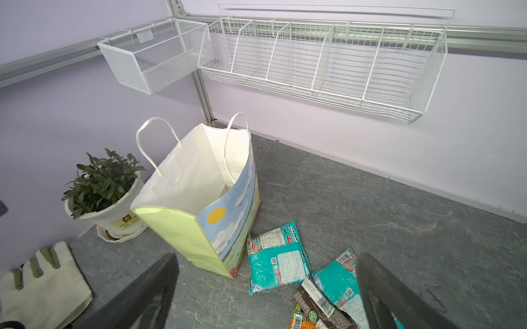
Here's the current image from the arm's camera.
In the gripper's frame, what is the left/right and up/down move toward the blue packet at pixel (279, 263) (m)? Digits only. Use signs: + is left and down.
-0.033, 0.309

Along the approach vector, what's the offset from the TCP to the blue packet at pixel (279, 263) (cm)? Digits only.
21.8

